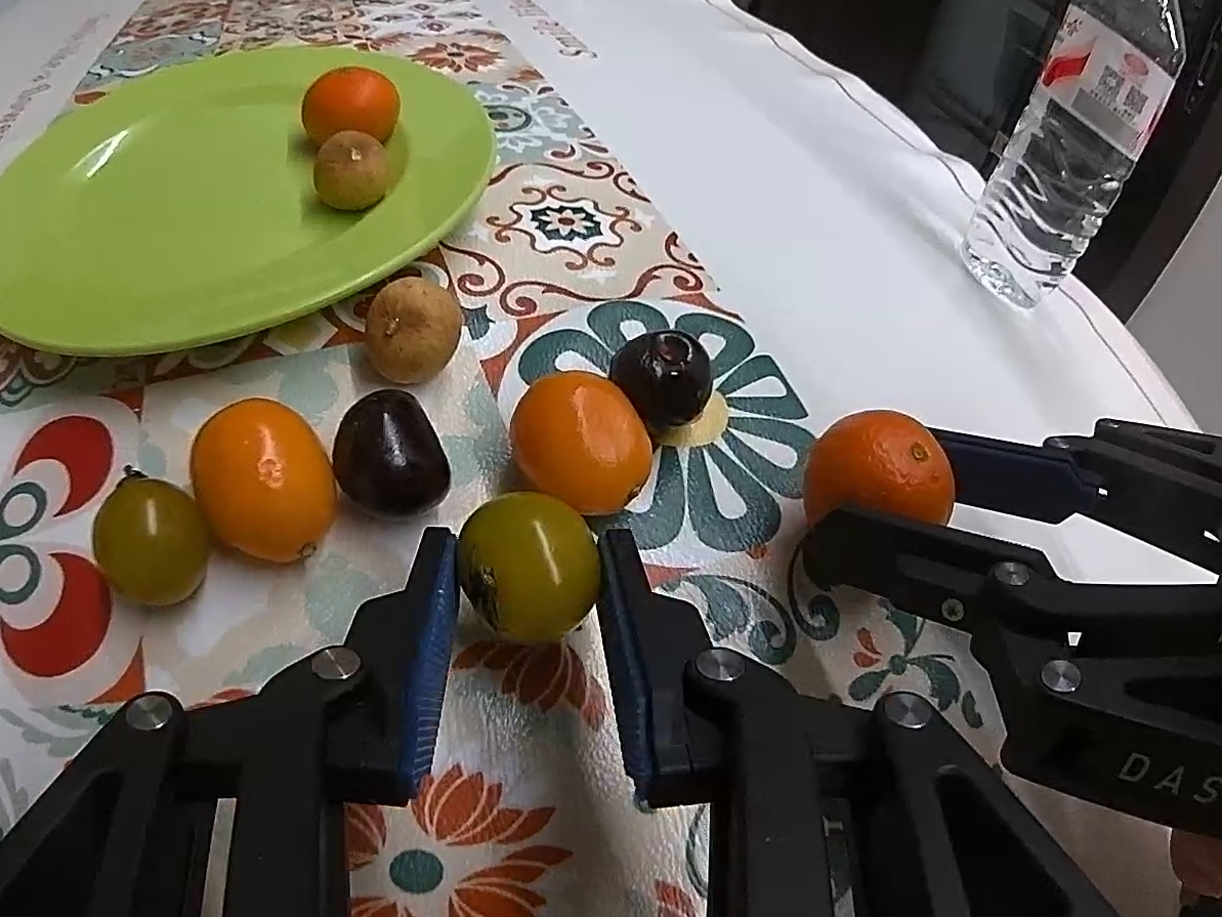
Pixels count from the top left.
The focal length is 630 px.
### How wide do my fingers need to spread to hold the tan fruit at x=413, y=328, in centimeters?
It measures about 2.7 cm.

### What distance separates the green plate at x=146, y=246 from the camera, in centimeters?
19.1 cm or so.

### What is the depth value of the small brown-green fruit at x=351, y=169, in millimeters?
195 mm.

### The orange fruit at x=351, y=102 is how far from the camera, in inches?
It's roughly 8.7 in from the lens.

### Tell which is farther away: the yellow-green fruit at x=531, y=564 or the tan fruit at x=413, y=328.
The tan fruit is deeper.

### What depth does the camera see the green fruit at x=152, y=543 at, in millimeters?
Roughly 110 mm.

